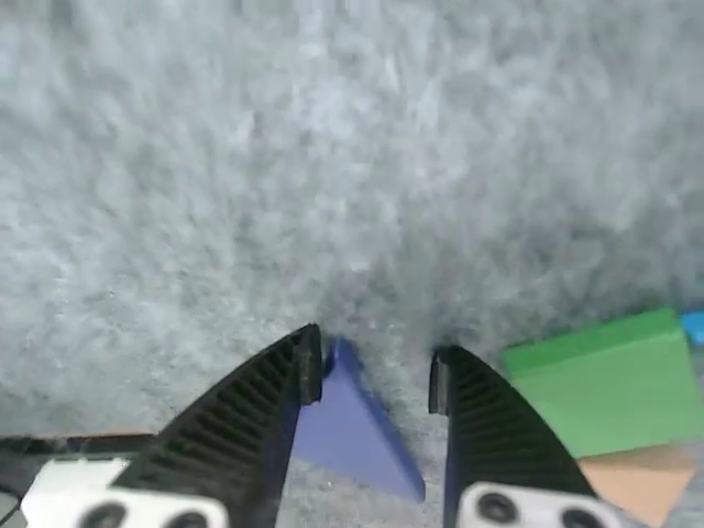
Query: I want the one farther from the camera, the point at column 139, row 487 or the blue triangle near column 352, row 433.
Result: The blue triangle near column 352, row 433 is farther.
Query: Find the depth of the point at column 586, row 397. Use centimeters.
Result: Estimated at 11.8 centimeters.
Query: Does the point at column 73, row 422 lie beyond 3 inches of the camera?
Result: yep
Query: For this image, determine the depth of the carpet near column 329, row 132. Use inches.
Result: 3.6 inches.
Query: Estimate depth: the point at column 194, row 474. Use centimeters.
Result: Somewhere near 8.2 centimeters.
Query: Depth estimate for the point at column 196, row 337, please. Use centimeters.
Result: Maybe 13.2 centimeters.
